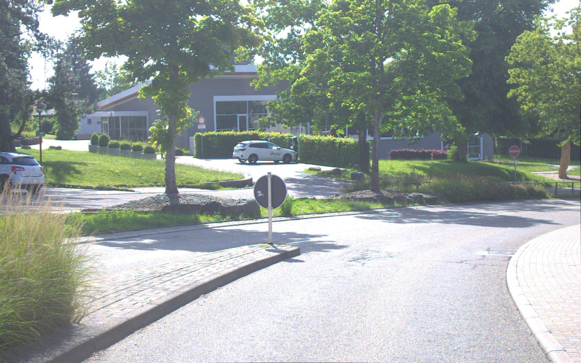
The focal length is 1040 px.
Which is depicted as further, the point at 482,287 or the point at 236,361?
the point at 482,287

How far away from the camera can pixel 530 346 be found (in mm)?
8808

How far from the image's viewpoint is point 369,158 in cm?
6287

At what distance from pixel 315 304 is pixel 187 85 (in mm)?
18224

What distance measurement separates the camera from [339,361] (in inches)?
319

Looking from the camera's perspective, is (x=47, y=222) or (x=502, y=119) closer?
(x=47, y=222)

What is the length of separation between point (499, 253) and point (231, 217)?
10.2 meters

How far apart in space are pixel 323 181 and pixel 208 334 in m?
47.6

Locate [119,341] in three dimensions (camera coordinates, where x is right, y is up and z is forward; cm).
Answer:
(-139, -133, 852)

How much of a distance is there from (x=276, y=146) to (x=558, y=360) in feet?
210

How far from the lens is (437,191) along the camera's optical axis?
45100 millimetres

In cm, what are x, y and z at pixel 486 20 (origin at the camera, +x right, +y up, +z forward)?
(1365, 1077, 7143)

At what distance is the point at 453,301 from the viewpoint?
1216 centimetres

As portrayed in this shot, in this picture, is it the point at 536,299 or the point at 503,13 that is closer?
the point at 536,299

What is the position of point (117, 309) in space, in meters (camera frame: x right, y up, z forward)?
(-1.62, -1.23, 9.79)

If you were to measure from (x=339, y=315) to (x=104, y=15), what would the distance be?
18.3 metres

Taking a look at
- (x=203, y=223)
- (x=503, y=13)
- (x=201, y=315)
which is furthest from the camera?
(x=503, y=13)

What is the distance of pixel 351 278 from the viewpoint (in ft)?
47.1

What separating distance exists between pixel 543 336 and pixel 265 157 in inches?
2468

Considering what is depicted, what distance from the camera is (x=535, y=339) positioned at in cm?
933

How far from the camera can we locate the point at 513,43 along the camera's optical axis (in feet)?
240

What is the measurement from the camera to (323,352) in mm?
8429

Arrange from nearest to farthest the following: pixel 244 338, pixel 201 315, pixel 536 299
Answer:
pixel 244 338
pixel 201 315
pixel 536 299
